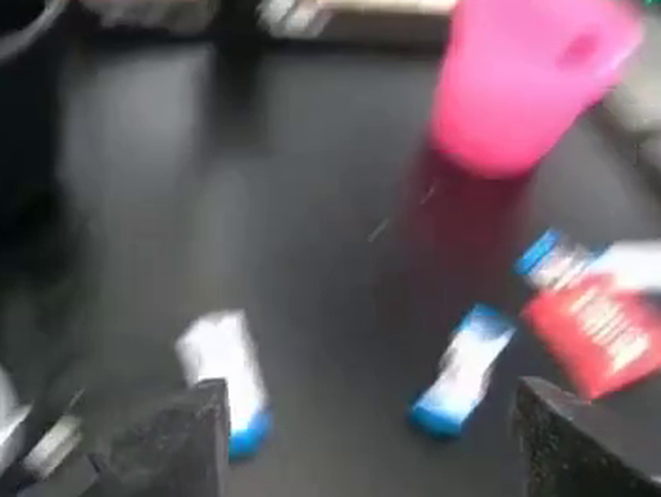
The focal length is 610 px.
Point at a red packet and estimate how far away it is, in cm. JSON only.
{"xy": [614, 339], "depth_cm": 44.0}
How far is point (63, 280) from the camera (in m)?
0.398
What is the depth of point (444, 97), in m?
0.555
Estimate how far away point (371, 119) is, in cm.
57.5
